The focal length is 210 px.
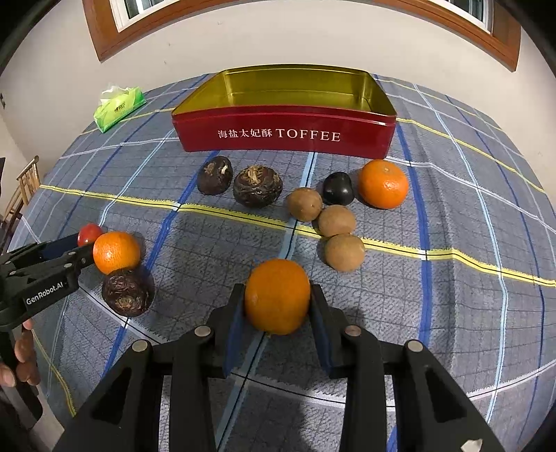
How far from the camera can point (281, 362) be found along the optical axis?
4.25 inches

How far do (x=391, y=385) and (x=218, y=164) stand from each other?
204mm

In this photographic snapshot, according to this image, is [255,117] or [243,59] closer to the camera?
[255,117]

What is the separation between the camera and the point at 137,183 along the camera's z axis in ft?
0.67

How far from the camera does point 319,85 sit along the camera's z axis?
0.26 meters

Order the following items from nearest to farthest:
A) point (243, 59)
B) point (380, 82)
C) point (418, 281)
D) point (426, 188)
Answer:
point (418, 281) < point (426, 188) < point (380, 82) < point (243, 59)

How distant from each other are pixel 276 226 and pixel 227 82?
28.5 cm

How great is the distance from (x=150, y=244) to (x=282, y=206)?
0.11 m

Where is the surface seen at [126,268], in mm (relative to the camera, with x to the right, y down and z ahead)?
(-105, 23, 121)

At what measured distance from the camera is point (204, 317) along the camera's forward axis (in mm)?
123

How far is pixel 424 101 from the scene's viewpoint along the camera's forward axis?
0.29 m

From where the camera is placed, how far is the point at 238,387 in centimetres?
10.1

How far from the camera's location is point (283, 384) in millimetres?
101

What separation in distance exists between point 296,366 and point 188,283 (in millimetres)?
89

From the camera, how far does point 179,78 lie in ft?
1.77

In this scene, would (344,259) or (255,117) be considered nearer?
(344,259)

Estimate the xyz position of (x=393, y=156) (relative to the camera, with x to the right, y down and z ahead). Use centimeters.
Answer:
(12.5, -8.5, 19.2)

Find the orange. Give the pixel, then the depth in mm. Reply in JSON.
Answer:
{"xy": [277, 296], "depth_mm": 100}
